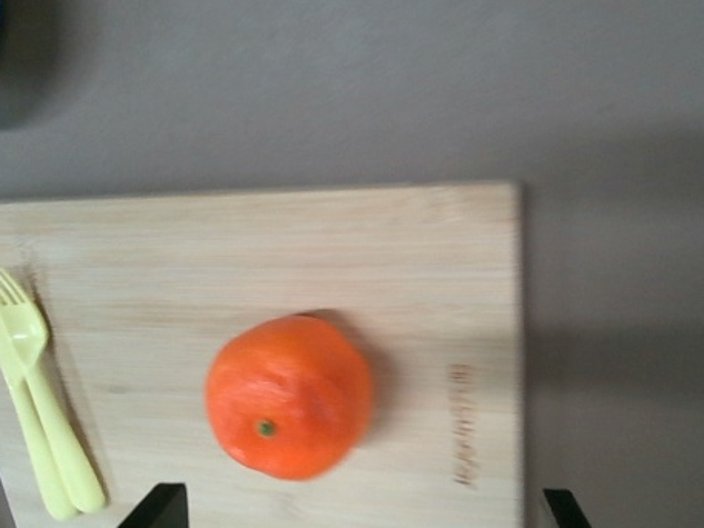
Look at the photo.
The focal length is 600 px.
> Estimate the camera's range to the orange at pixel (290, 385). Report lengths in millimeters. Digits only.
249
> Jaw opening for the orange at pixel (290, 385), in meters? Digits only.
0.072
